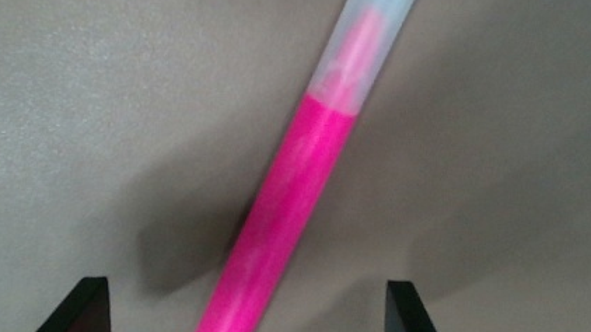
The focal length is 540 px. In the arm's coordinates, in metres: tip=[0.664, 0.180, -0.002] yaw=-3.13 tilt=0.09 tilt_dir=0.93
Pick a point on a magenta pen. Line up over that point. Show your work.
Magenta pen: pixel (290, 199)
Spot straight below the gripper: (252, 298)
Error right in the image ≈ 0.011 m
Error up in the image ≈ 0.033 m
Image right, in the arm's axes = (cos(yaw), sin(yaw)) = (cos(-3.13), sin(-3.13)) = (-1.000, -0.012)
Image up, in the arm's axes = (-sin(yaw), cos(yaw)) = (0.012, -1.000)
Move = error right · image right + error up · image up = 0.011 · (-1.000, -0.012) + 0.033 · (0.012, -1.000) = (-0.011, -0.033) m
New position = tip + move = (0.664, 0.180) + (-0.011, -0.033) = (0.653, 0.147) m
Distance to move = √((-0.011)² + (-0.033)²) = 0.035 m
Lined up before moving (within 0.02 m)? 0.035 ≥ 0.02, so no
